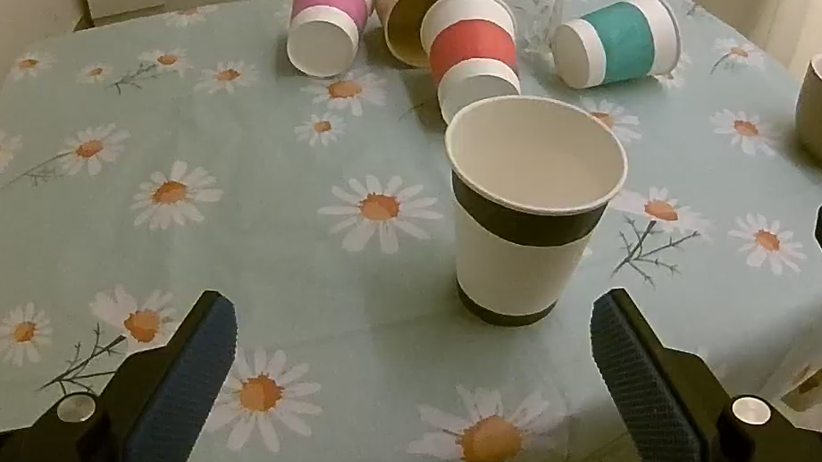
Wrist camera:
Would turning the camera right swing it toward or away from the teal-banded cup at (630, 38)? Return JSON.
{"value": "toward"}
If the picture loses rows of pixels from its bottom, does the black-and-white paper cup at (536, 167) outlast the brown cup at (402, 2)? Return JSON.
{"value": "no"}
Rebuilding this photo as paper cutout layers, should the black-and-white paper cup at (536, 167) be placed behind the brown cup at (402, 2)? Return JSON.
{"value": "no"}
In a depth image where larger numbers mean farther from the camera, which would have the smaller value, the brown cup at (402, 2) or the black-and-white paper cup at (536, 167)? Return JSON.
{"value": "the black-and-white paper cup"}
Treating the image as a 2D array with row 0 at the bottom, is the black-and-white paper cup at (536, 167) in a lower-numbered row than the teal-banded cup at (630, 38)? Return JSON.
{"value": "yes"}
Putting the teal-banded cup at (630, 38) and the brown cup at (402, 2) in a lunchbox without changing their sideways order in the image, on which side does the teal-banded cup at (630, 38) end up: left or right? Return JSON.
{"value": "right"}
